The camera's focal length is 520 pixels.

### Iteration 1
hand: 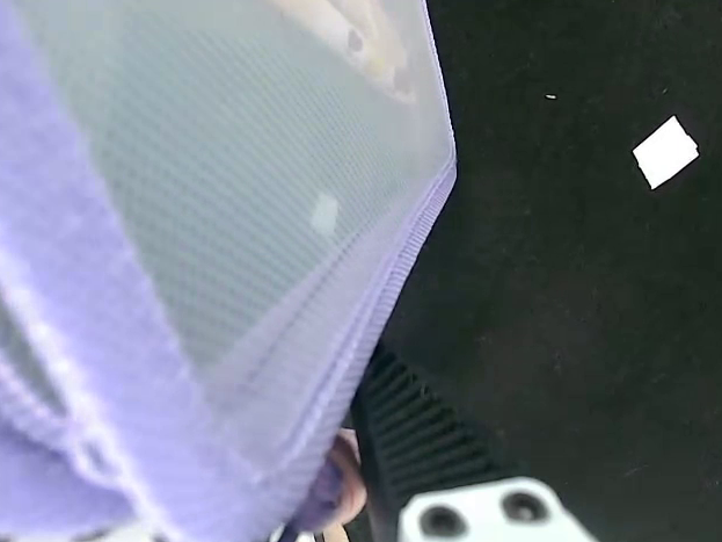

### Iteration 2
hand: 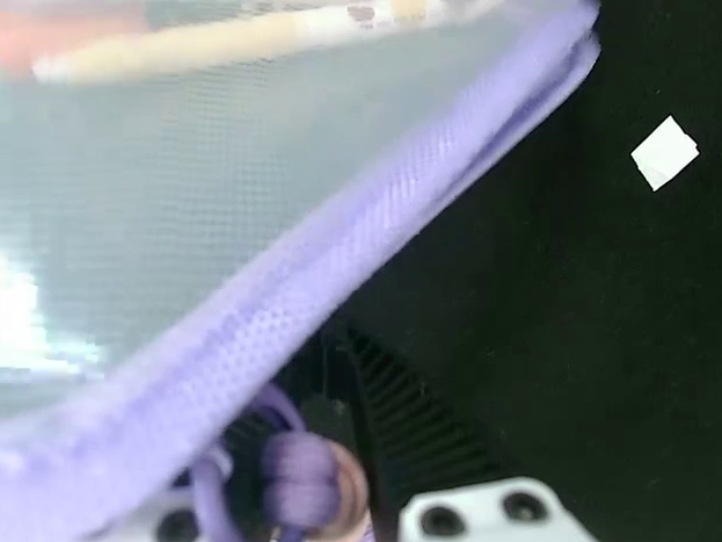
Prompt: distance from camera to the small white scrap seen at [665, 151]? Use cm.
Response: 23.3

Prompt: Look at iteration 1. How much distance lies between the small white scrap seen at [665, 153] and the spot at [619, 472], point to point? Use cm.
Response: 16.7

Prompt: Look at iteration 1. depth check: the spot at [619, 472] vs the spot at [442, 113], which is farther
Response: spot at [619, 472]

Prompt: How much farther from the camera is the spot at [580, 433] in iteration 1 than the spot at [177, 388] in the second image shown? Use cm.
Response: 20.5

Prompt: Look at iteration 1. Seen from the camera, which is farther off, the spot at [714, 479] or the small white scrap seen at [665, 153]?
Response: spot at [714, 479]

